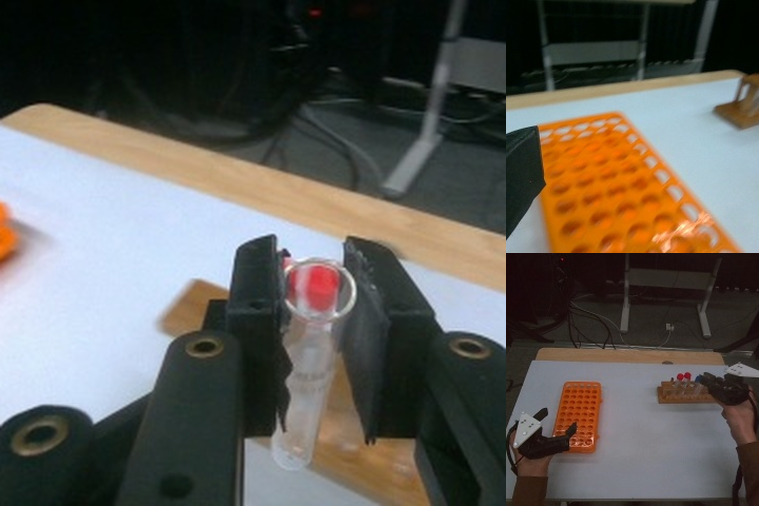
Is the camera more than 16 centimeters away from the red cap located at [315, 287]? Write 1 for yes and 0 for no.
0

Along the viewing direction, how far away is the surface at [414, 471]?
23.7 centimeters

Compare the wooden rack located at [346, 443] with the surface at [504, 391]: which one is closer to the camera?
the surface at [504, 391]

